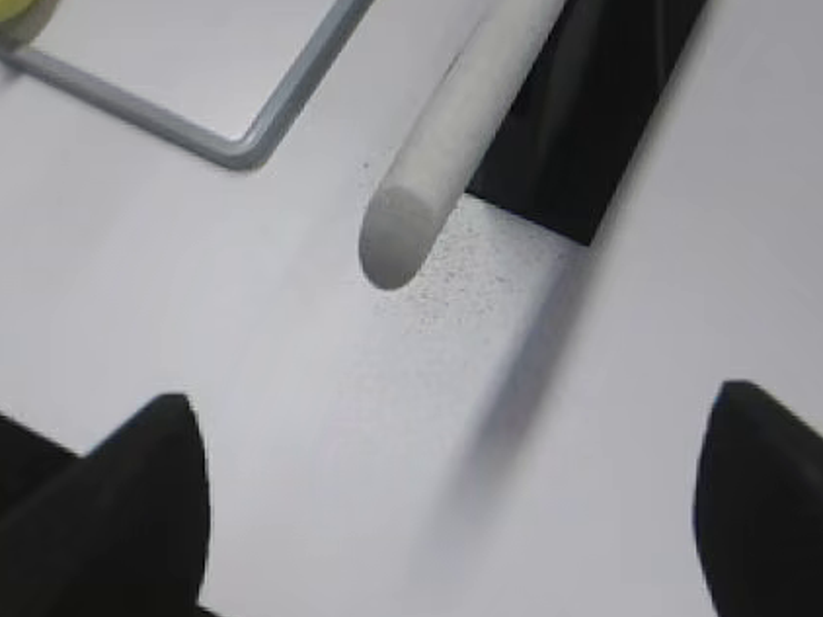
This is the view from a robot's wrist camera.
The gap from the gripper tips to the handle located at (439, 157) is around 0.12 m.
